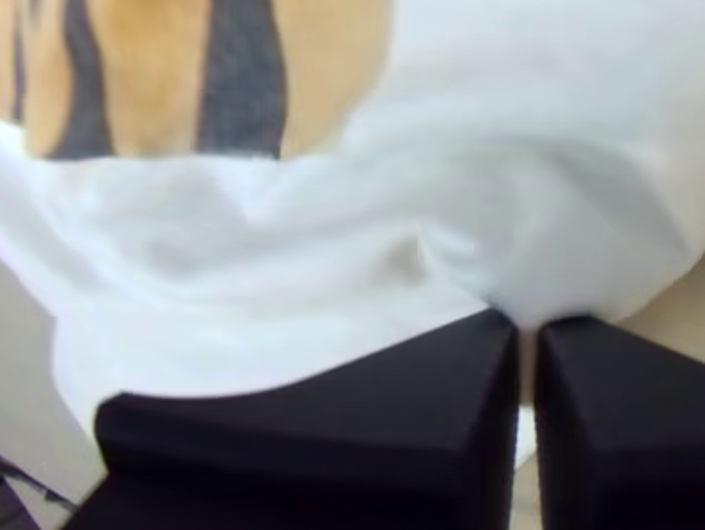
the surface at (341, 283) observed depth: 14.0 cm
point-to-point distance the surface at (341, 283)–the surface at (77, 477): 30.1 cm
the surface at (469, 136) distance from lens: 11.2 cm
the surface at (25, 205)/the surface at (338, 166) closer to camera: the surface at (338, 166)
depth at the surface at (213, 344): 17.6 cm
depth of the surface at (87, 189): 17.1 cm
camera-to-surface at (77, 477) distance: 34.3 cm
